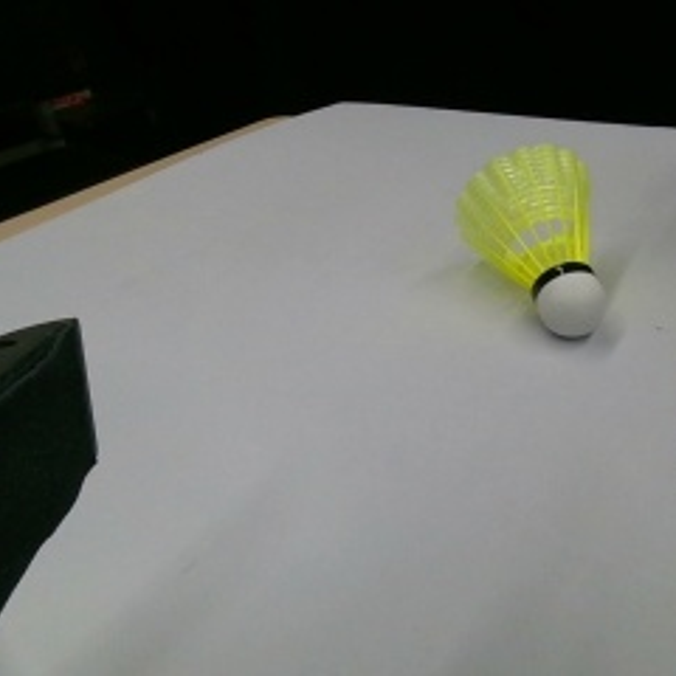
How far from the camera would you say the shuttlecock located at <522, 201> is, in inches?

10.4 inches.

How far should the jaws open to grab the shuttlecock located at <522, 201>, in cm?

5.0 centimetres.

